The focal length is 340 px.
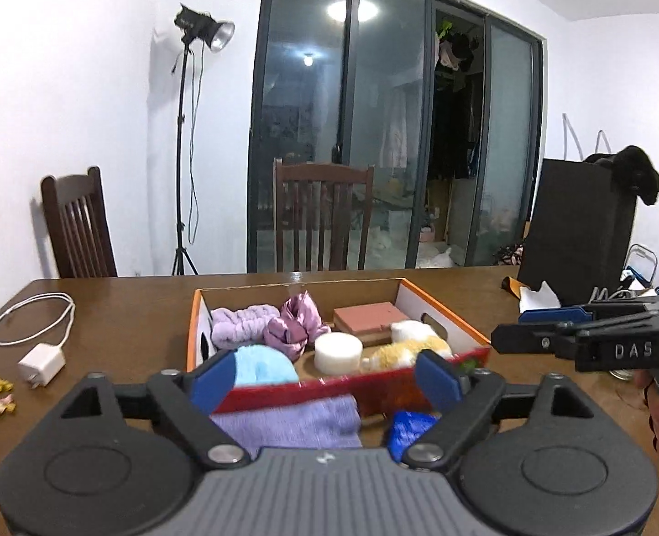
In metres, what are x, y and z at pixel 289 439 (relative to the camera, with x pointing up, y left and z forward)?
(-0.140, 0.032, 0.252)

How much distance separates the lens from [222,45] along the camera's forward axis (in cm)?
141.8

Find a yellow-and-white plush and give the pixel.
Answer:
[413, 343]

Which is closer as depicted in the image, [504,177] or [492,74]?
[492,74]

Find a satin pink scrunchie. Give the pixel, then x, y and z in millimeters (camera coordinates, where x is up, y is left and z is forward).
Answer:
(297, 322), at (-71, 42, 439)

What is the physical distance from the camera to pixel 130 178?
1.428m

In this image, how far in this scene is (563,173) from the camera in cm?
62.2

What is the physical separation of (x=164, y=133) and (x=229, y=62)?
0.546 m

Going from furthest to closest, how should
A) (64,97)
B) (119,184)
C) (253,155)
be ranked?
(253,155) → (119,184) → (64,97)

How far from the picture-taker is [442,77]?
110.79 inches

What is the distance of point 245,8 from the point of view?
154.1cm

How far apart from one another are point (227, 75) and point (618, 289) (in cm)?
199.7

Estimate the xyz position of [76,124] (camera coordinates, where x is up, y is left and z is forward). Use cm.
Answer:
(45.0, 78.5, 77.3)

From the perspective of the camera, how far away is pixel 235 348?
420mm

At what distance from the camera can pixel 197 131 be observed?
5.607 ft

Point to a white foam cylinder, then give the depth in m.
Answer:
(339, 352), 0.410 m

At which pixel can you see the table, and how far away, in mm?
[123,304], 536 mm

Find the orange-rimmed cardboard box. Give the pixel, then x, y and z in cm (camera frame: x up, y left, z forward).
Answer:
(447, 313), at (-6.1, -16.0, 44.0)

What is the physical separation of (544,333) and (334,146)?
2.111m

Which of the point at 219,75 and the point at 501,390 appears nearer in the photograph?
the point at 501,390

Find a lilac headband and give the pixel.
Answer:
(242, 325)

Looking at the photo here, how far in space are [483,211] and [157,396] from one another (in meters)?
2.815

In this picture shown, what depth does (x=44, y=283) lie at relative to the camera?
1.908 ft
